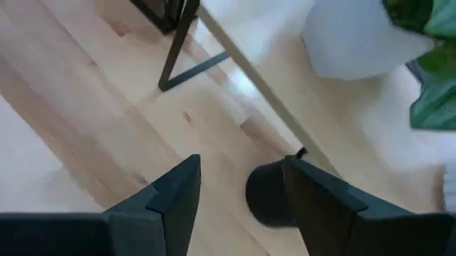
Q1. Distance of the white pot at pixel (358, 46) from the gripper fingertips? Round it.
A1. 13 centimetres from the fingertips.

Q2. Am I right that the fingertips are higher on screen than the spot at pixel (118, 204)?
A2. Yes.

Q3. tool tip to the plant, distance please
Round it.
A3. Around 10 centimetres, I'd say.

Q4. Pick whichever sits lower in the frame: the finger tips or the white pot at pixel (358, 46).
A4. In the frame, the finger tips appear lower than the white pot at pixel (358, 46).

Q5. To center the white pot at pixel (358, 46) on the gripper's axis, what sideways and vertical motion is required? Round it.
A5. It's 9 centimetres to the right and 5 centimetres up in the gripper's frame.

